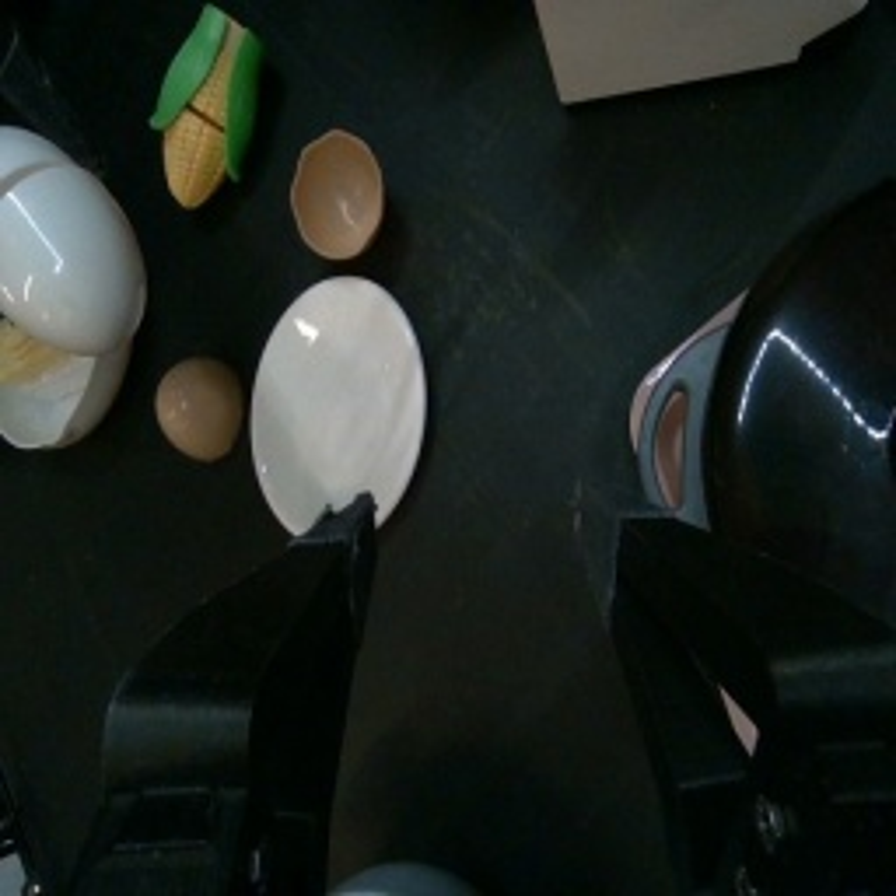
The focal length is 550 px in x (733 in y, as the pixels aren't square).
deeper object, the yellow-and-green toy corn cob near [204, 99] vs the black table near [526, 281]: yellow-and-green toy corn cob
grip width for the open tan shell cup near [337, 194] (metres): 0.046
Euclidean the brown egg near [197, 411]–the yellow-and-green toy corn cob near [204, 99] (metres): 0.123
